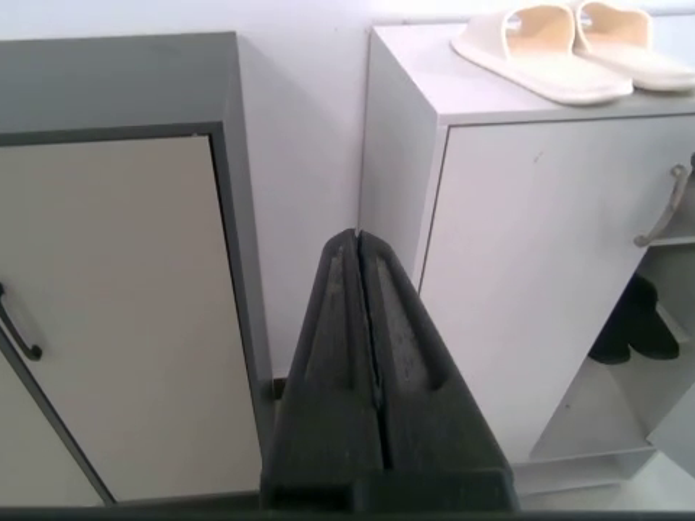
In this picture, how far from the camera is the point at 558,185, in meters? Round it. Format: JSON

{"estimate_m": 0.35}

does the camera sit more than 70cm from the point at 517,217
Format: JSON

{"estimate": false}

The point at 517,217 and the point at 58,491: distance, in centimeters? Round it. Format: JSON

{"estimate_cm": 55}

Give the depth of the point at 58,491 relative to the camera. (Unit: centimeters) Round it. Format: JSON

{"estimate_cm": 50}

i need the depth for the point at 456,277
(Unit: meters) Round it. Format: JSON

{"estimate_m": 0.39}

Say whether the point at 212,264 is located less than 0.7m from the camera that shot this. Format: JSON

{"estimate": true}

